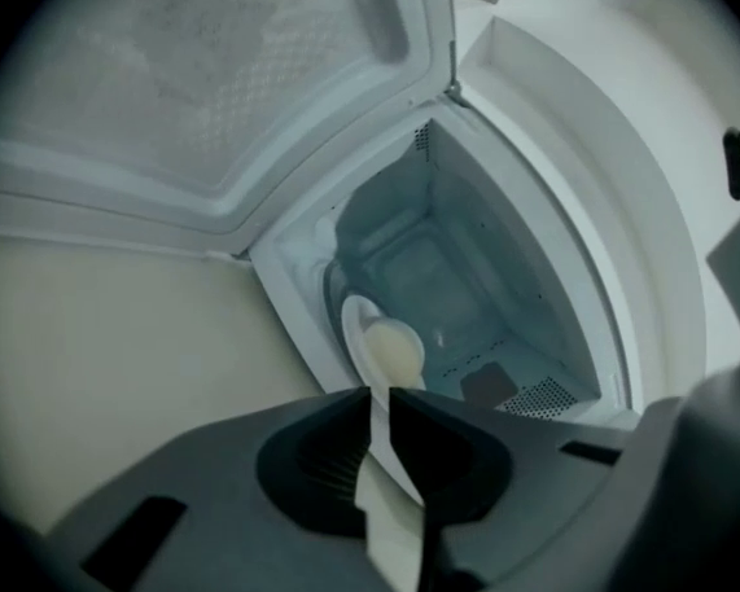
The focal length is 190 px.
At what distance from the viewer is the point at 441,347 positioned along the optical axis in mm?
364

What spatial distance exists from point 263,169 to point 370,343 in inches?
6.55

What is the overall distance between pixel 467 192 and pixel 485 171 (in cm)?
5.7

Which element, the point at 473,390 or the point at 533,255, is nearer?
the point at 533,255

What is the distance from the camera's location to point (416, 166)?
0.18 meters

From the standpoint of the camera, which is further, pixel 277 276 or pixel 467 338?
pixel 467 338

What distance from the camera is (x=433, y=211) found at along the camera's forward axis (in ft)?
1.04

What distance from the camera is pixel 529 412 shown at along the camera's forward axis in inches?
5.53

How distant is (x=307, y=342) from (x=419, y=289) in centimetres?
26.9

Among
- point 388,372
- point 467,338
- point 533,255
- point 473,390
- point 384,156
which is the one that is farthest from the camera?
point 467,338

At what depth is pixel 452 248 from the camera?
351 millimetres

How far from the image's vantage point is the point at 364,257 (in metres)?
0.38

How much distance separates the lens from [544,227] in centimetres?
9.9

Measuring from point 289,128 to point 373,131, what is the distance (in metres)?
0.06

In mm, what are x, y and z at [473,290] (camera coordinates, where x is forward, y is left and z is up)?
(347, -201, 10)

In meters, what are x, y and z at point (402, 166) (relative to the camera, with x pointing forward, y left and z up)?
(0.168, -0.030, 0.128)

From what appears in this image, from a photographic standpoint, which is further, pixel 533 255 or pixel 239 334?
pixel 239 334

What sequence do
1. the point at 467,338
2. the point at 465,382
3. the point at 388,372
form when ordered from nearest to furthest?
the point at 388,372, the point at 465,382, the point at 467,338

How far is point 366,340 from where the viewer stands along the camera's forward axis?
18.7 centimetres

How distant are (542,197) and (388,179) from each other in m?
0.15

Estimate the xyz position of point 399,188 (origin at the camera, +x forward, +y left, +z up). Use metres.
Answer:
(0.225, -0.036, 0.136)

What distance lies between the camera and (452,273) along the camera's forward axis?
35.6 cm

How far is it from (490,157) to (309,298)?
0.18 m
